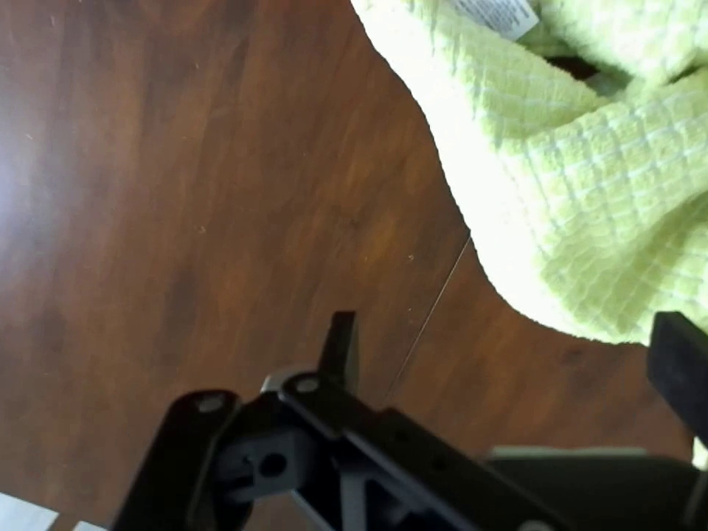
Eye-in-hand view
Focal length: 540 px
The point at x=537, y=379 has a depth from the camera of 34cm.
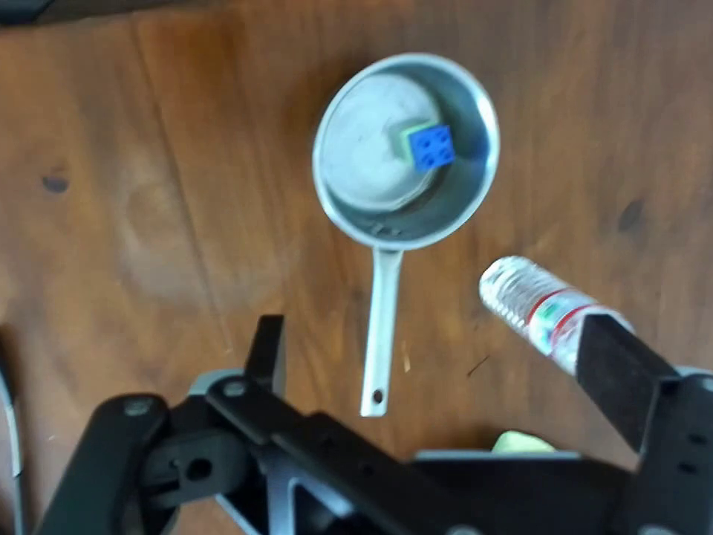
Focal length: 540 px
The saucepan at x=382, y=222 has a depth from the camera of 50cm.
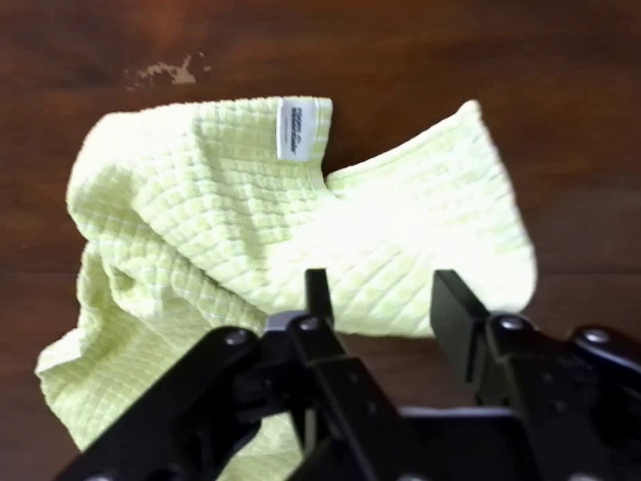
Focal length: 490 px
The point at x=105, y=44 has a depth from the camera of 31cm.
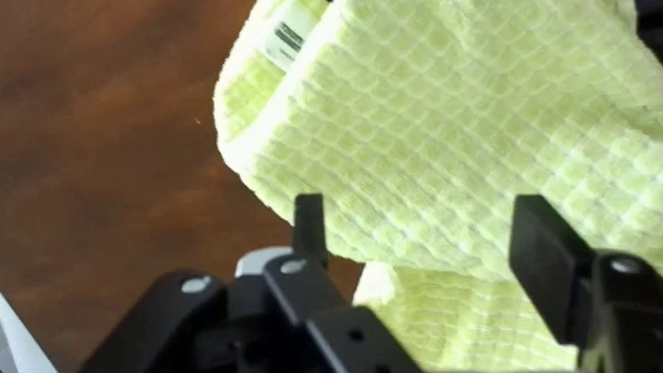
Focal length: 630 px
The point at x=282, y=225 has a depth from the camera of 38cm.
